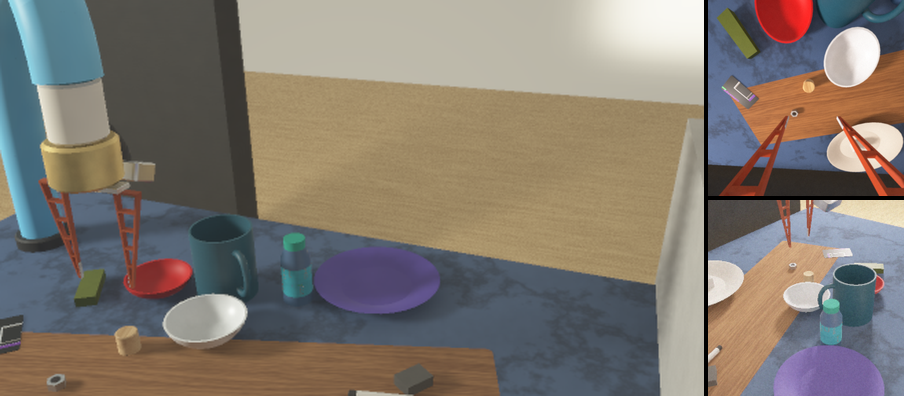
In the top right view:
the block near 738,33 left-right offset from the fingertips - Left: 14 centimetres.
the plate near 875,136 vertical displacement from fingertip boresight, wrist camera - Down: 15 centimetres.
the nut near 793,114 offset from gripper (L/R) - Left: 5 centimetres.
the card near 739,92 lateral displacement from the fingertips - Left: 19 centimetres.
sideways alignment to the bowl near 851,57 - Right: 9 centimetres.
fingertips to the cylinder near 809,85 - 9 centimetres.
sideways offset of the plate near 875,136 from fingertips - Right: 22 centimetres.
